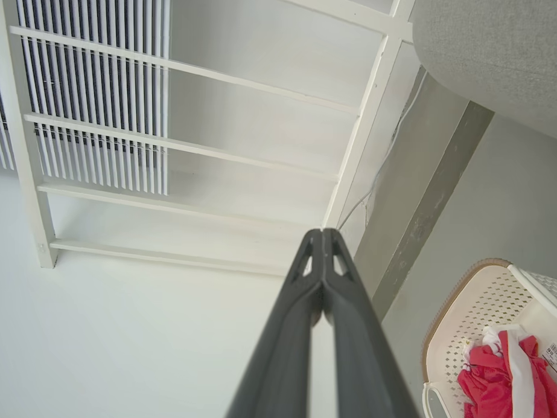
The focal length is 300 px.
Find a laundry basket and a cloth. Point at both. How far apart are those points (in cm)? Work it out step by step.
Laundry basket: pixel (502, 295), depth ≈ 48.3 cm
Cloth: pixel (486, 382), depth ≈ 45.1 cm
Difference in the image plane ≈ 13.4 cm
Depth difference = 48.3 - 45.1 = 3.2 cm
Distance = √(difference in the image plane² + depth difference²) = √(13.4² + 3.2²) = 13.8 cm
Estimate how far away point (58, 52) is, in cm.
66.1
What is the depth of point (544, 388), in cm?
40.1
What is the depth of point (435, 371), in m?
0.528
